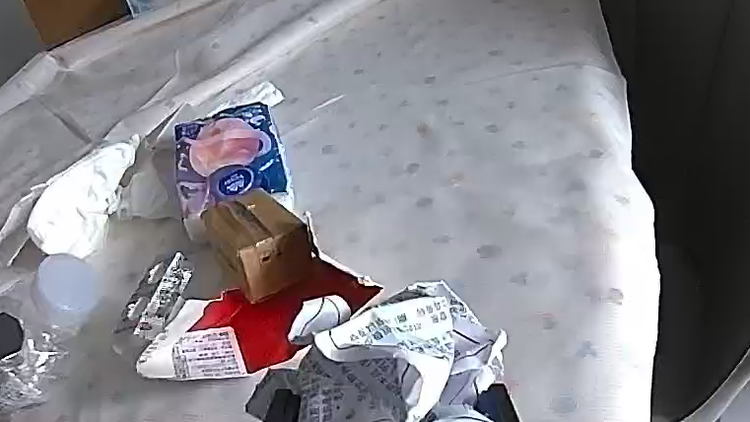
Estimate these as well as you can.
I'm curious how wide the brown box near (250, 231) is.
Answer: 34 millimeters
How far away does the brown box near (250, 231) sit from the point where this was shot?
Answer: 241 millimeters
